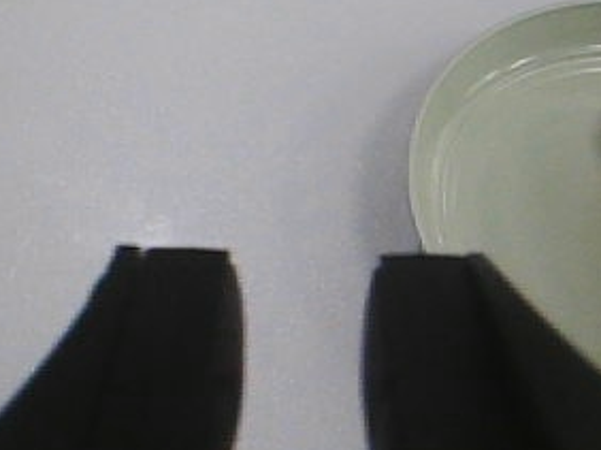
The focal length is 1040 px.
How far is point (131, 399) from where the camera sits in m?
0.09

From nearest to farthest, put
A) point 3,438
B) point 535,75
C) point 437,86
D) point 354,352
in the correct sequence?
1. point 3,438
2. point 354,352
3. point 437,86
4. point 535,75

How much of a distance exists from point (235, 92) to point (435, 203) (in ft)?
0.34

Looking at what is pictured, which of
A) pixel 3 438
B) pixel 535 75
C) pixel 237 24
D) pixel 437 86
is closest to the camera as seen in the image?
pixel 3 438

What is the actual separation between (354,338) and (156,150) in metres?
0.11

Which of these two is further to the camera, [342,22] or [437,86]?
[342,22]

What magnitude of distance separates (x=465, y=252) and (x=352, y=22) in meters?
0.13

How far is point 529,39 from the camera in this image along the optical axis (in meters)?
0.42

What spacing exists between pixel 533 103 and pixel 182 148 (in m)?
0.14

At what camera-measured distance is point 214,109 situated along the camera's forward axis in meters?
0.43

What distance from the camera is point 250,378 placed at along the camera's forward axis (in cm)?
36.5

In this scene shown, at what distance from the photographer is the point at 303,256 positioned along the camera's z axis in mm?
391

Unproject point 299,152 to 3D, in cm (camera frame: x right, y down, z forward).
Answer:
(0.0, -2.9, 41.9)

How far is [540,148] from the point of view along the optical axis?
41.0 cm

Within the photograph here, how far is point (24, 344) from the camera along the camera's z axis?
371 mm

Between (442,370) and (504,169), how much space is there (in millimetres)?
315

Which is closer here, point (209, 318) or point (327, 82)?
point (209, 318)

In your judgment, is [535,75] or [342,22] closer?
[535,75]

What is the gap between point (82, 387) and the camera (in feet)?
0.29

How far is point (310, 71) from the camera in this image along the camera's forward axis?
44.3 centimetres

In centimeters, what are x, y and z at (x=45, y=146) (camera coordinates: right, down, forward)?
(-10.2, -3.2, 42.0)

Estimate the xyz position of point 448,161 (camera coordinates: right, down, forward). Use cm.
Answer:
(5.6, -2.4, 39.7)

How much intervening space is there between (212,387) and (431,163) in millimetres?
308
